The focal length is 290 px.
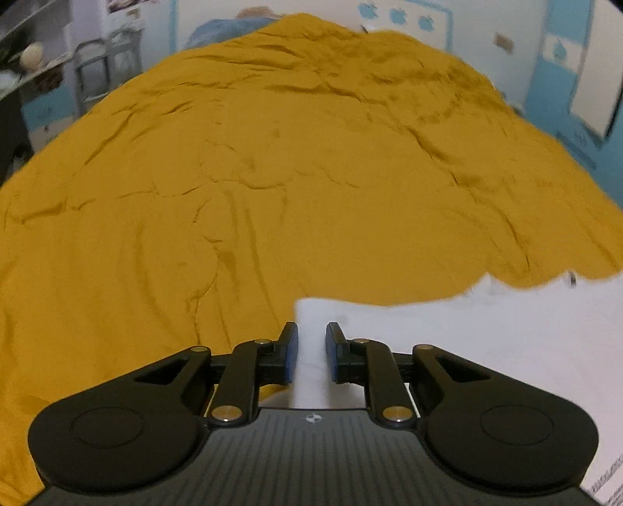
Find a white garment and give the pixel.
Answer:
(487, 350)

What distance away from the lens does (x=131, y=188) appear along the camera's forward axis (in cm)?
30.1

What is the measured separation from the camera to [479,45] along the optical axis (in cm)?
129.4

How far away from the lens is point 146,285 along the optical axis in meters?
0.20

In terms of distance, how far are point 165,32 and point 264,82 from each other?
1.15 meters

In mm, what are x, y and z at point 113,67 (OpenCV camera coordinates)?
(-1081, -1049, 1039)

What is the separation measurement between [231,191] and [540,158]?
694 millimetres

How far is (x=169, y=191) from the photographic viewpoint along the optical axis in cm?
29.7

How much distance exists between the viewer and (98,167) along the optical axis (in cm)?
34.5

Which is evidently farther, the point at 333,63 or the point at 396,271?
the point at 333,63

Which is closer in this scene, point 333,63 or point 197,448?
point 197,448

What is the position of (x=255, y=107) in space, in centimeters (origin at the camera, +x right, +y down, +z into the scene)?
(-11.6, -31.7, 53.9)

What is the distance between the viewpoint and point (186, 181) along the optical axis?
31.2cm

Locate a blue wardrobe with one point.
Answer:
[573,78]

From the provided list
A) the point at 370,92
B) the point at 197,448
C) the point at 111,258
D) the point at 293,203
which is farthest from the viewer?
the point at 370,92

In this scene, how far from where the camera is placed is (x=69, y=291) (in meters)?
0.19

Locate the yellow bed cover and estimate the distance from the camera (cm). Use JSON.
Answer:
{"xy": [273, 175], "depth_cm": 33.1}

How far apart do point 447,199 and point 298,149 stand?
0.21 meters

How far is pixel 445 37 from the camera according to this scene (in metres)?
1.24

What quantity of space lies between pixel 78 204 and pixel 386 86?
836mm
